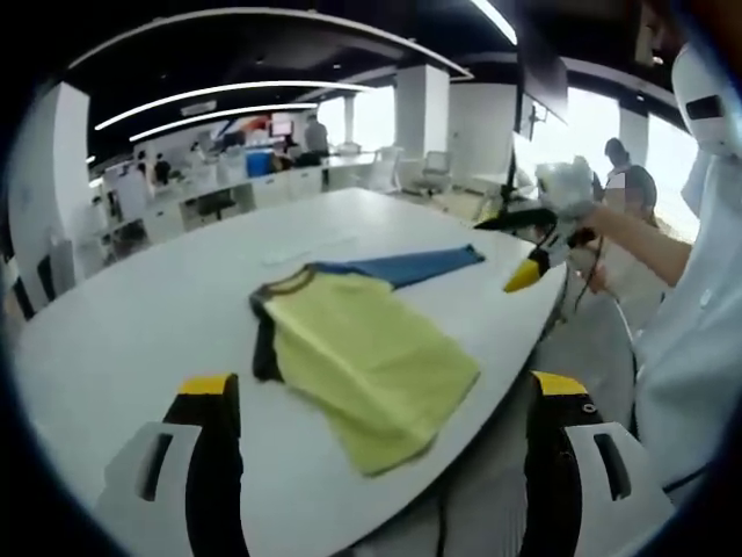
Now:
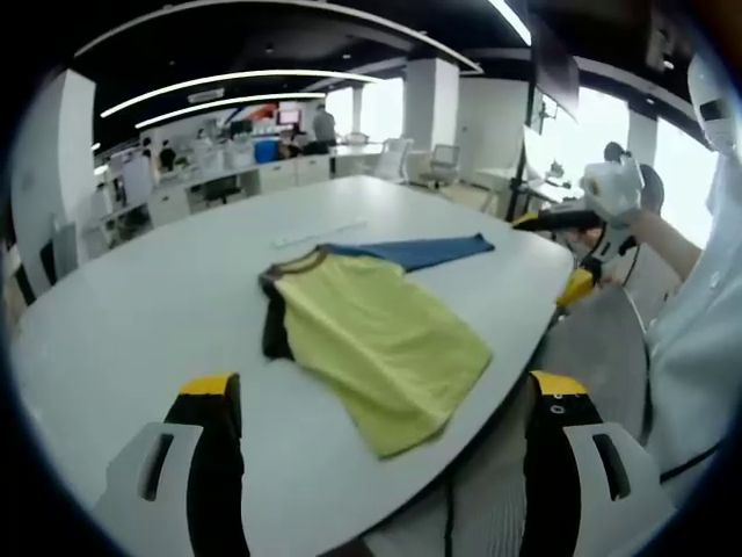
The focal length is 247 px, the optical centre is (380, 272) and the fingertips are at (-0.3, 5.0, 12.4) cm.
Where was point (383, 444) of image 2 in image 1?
[368, 462]
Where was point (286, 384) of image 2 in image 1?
[276, 405]
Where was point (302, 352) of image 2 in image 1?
[290, 373]
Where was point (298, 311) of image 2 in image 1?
[287, 333]
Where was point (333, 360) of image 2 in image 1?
[320, 381]
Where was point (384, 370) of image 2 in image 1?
[369, 391]
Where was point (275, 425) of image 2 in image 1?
[266, 444]
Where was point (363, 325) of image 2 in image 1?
[349, 345]
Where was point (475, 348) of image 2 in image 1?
[462, 365]
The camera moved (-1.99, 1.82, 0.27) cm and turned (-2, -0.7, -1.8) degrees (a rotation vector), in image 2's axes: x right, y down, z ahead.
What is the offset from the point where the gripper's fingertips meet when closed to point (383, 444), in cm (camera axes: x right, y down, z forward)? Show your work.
Same point in image 1: (368, 462)
Lens distortion: too large to triangulate
Depth ≈ 21.6 cm
Right of the camera ≈ 0.2 cm
Down from the camera ≈ 18.3 cm
From the fingertips = (right, down, depth) - fingertips = (0.2, 18.3, 21.6) - (-0.3, 5.0, 12.4) = (0.5, 13.3, 9.2) cm
Between the fingers? no
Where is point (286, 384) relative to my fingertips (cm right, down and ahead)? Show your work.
Same point in image 1: (276, 405)
Lens distortion: too large to triangulate
Depth ≈ 27.6 cm
Right of the camera ≈ -12.0 cm
Down from the camera ≈ 14.3 cm
From the fingertips = (right, down, depth) - fingertips = (-12.0, 14.3, 27.6) - (-0.3, 5.0, 12.4) = (-11.7, 9.3, 15.2) cm
Between the fingers? no
